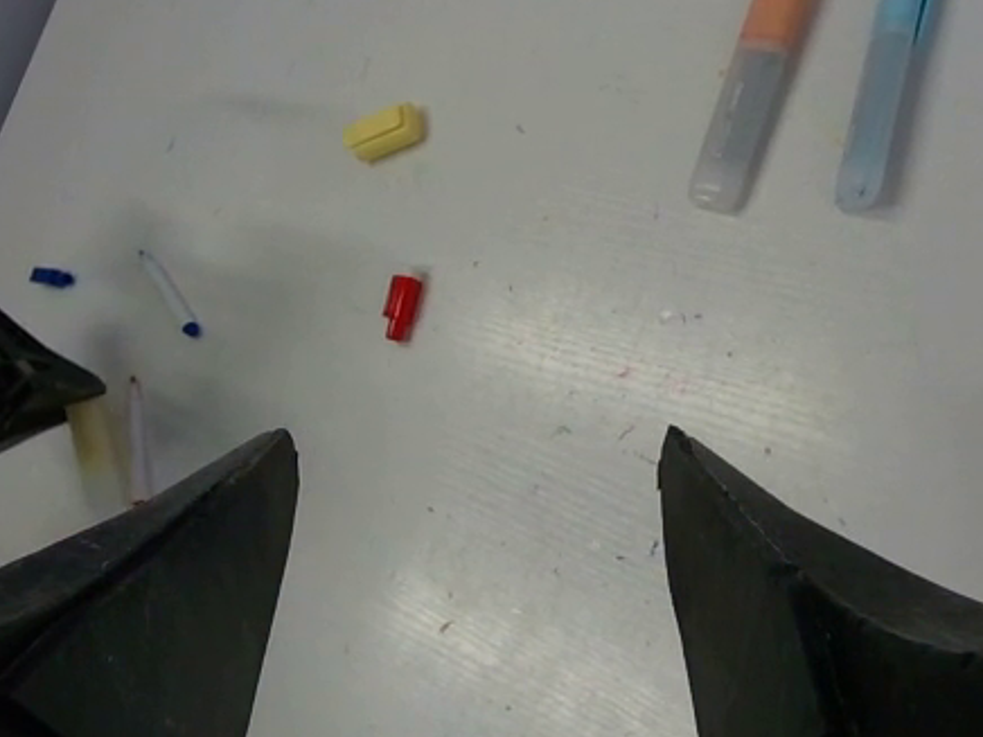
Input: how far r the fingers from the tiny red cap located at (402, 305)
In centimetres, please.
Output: Approximately 32.1 centimeters
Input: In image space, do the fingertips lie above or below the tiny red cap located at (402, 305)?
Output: Below
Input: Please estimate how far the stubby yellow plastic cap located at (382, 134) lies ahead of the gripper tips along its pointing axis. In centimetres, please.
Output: Approximately 32.6 centimeters
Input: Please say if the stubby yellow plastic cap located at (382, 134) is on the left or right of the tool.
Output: Left
